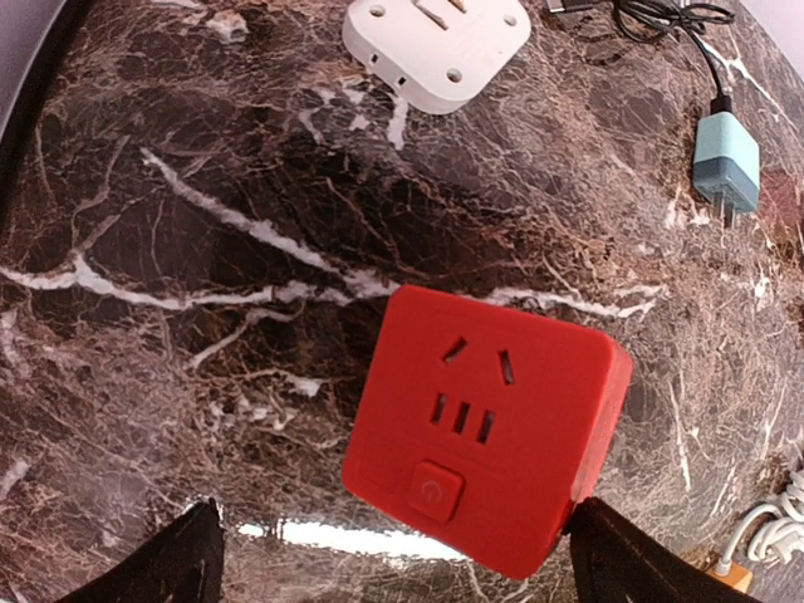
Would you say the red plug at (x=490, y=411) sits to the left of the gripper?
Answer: No.
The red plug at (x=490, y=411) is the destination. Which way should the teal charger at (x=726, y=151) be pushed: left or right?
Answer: Left.
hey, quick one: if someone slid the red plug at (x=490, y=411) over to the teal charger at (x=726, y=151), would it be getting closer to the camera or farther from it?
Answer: Farther.
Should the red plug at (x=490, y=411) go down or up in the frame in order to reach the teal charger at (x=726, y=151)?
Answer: Up.
